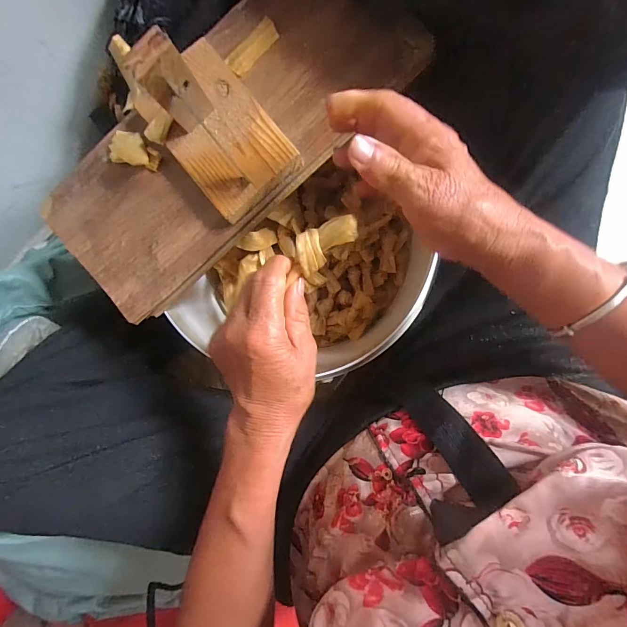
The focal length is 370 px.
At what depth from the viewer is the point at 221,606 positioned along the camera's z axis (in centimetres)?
26.5

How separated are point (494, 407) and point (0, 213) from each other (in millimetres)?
655

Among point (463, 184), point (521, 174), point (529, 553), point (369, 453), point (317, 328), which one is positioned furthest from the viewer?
point (317, 328)

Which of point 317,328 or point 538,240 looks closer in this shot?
point 538,240

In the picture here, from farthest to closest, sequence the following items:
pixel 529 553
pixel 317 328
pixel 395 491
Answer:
1. pixel 317 328
2. pixel 395 491
3. pixel 529 553

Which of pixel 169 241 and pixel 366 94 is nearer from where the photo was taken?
pixel 366 94

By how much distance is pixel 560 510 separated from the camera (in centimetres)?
18.5

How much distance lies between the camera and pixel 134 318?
368mm

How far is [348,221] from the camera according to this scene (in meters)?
0.251

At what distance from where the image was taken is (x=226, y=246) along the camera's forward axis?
0.368 meters

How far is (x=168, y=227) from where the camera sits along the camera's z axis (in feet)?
1.202

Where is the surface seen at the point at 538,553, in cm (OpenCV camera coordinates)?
(10.8, 11.6, 17.9)

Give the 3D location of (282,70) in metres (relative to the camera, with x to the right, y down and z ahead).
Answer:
(-0.029, -0.226, 0.346)

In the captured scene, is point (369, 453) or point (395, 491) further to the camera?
point (369, 453)

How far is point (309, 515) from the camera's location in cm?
31.7

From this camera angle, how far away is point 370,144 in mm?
224

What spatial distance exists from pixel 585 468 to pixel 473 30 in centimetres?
33.9

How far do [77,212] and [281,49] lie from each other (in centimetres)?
25.2

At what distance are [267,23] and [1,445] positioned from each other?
43.7cm

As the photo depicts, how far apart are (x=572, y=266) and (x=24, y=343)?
0.533 metres

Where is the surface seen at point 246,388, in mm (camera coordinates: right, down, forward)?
(-47, 53, 263)

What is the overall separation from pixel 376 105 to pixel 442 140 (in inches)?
1.94

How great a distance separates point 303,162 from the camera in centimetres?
34.6
